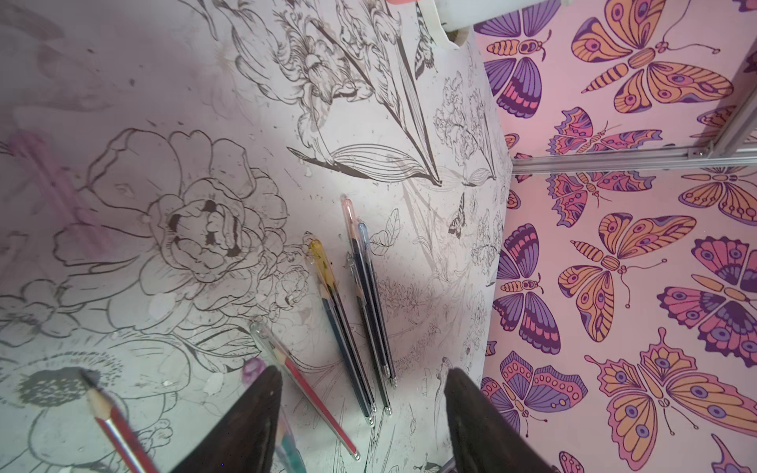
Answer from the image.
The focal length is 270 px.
wrist cam: the red pencil at column 109, row 418 above or below the jaws' center line, how far
Give it in centimeters. -> down: 3.7
Give the along-axis distance from the fingertip plane to the red pencil at column 109, row 418. Give it in centimeters. Number only. -> 0.9
I'm aiming for the red pencil at column 109, row 418: left or right from here? -> left
